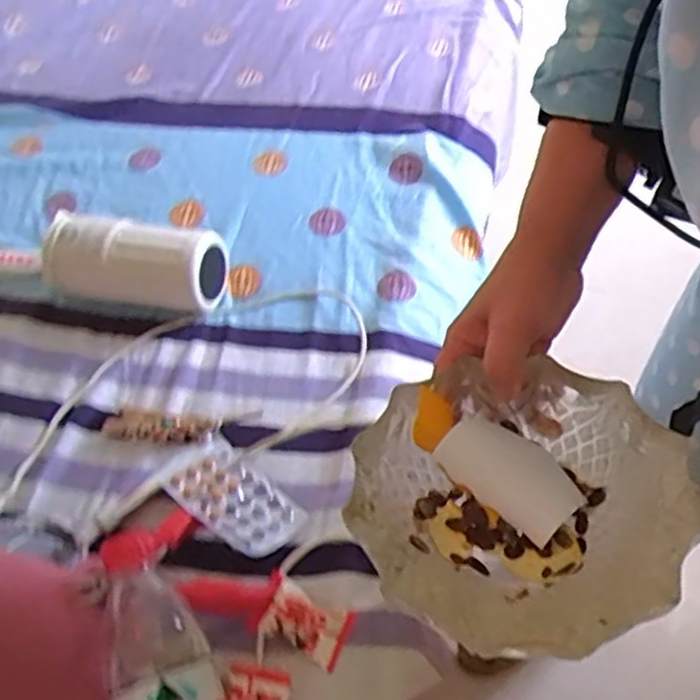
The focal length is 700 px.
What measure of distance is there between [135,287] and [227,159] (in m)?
0.211

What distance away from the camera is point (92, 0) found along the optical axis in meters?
0.979

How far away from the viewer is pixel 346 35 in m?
0.901

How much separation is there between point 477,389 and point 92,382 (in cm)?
35.2

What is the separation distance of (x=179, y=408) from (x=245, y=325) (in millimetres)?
102

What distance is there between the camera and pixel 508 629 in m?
0.320

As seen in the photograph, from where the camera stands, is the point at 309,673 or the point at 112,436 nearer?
the point at 309,673

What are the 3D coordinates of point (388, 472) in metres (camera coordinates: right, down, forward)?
(0.021, 0.068, 0.393)

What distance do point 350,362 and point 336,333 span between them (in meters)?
0.035

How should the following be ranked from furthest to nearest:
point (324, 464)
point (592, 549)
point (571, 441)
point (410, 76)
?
1. point (410, 76)
2. point (324, 464)
3. point (571, 441)
4. point (592, 549)

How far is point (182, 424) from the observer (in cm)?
55.8

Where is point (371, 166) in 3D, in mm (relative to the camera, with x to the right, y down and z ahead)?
(23, -194, 746)

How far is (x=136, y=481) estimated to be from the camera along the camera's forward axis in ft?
1.771

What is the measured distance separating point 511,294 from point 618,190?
0.305 feet

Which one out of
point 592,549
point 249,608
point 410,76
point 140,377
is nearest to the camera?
point 592,549

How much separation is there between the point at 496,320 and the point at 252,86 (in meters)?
0.570

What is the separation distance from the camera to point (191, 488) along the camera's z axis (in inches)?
20.44

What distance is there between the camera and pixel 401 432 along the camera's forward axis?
40.3cm

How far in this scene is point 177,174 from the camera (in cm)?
76.7

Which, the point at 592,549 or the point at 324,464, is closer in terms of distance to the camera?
the point at 592,549

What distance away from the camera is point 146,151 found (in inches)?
30.80

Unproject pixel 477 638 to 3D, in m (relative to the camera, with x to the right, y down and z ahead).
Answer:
(0.057, 0.130, 0.317)

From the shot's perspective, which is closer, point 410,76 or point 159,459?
point 159,459
